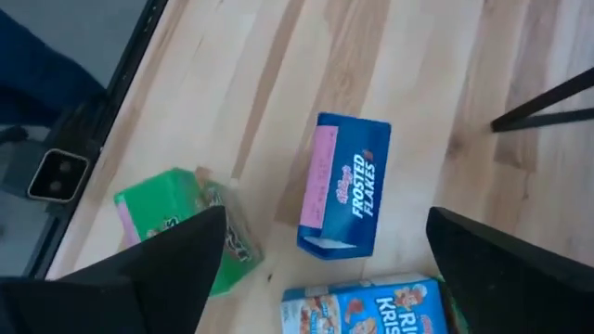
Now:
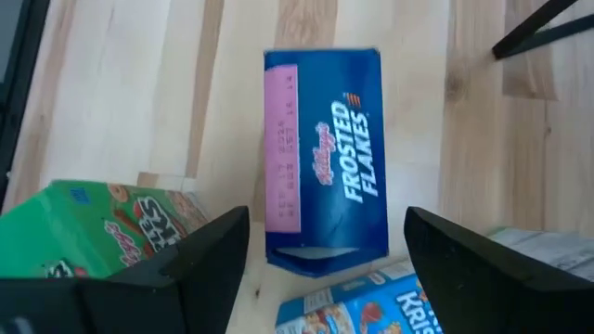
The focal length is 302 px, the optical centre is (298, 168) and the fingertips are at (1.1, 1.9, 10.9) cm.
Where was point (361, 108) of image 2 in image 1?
[372, 160]
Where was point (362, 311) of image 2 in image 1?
[349, 303]
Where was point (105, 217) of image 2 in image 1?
[195, 197]
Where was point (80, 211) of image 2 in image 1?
[185, 190]
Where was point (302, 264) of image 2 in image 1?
[317, 250]
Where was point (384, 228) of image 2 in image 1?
[372, 237]
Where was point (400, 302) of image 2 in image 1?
[378, 303]
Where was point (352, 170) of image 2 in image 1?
[359, 197]
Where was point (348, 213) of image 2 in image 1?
[351, 223]
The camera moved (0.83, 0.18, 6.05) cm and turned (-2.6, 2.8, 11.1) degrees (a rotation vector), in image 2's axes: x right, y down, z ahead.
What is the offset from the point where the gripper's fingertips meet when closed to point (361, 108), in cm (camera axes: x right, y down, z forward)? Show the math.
Same point in image 1: (372, 160)
Lens distortion: small
With the camera's turn undone = (372, 160) rotated by (2.6, -2.8, -11.1) degrees = (353, 134)
Parallax in y = 134 - 108 = 26 px
Pixels from centre = 134 - 168 = -34 px
Depth = (focal length * move down - pixels from centre * move ahead) / parallax = (302 * 0.18 - (-34) * 6.05) / 26 = (54.36 - (-205.7)) / 26 = 260.06 / 26 = 10.0 cm
Right of the camera = (x - centre x) * depth / focal length = (361 - 298) * 10.0 / 302 = 2.1 cm
Down from the camera = (y - centre y) * depth / focal length = (108 - 168) * 10.0 / 302 = -2.0 cm
Offset = (right, down, depth) - fingertips = (2.1, -2.0, 10.0) - (1.1, 1.9, 10.9) = (1.0, -3.9, -0.9) cm
Is that point where the fingertips would close? no
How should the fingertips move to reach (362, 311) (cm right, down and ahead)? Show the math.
Same point in image 1: (349, 303)
Lens distortion: small
With the camera's turn undone = (349, 303) rotated by (2.6, -2.8, -11.1) degrees = (356, 275)
Parallax in y = 275 - 311 = -36 px
Pixels from centre = 275 - 168 = 107 px
Depth = (focal length * move down - pixels from centre * move ahead) / parallax = (302 * 0.18 - 107 * 6.05) / (-36) = (54.36 - 647.35) / (-36) = -592.99 / (-36) = 16.5 cm
Right of the camera = (x - centre x) * depth / focal length = (362 - 298) * 16.5 / 302 = 3.5 cm
Down from the camera = (y - centre y) * depth / focal length = (311 - 168) * 16.5 / 302 = 7.8 cm
Offset = (right, down, depth) - fingertips = (3.5, 7.8, 16.5) - (1.1, 1.9, 10.9) = (2.4, 5.9, 5.6) cm
Is that point where the fingertips would close? no
